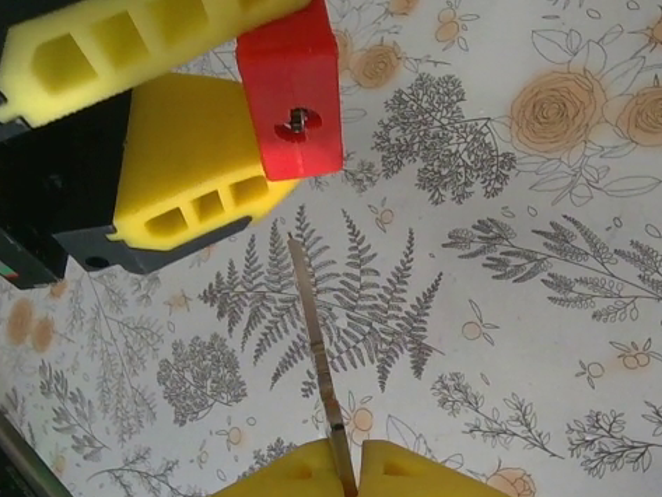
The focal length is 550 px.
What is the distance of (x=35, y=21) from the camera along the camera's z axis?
0.093 metres

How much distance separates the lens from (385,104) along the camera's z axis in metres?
0.296

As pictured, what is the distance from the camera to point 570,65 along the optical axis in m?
0.243

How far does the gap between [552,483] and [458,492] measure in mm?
159

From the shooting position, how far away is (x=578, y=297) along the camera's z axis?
0.216 m

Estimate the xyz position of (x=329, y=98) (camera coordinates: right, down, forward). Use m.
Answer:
(0.000, -0.032, 0.118)

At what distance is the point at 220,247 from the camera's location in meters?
0.340

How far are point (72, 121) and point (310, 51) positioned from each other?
8.6 cm

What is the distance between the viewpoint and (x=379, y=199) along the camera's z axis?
0.282m

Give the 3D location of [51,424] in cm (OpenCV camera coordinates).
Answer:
(-20.3, 12.8, 39.3)

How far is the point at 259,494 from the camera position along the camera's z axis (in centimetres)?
7.3

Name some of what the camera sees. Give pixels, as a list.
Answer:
- key [318,336]

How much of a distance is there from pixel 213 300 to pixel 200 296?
1.2 centimetres

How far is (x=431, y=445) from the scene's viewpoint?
0.234 meters

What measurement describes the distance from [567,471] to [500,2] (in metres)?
0.219

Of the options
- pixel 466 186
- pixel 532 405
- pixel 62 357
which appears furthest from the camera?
pixel 62 357

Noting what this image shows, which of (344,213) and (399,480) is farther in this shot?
(344,213)

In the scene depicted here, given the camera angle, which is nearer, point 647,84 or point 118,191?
point 118,191
